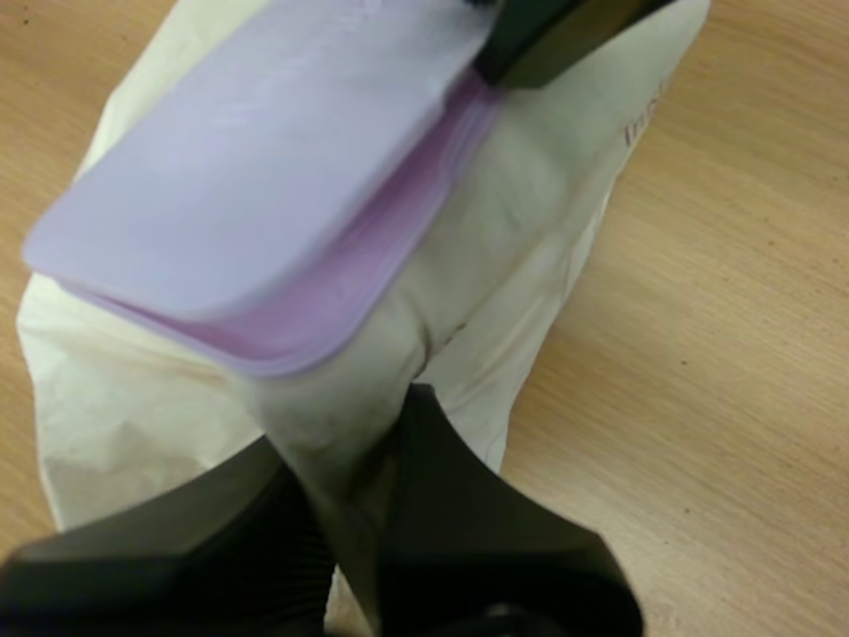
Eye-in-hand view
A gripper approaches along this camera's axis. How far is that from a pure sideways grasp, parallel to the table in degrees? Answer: Roughly 71°
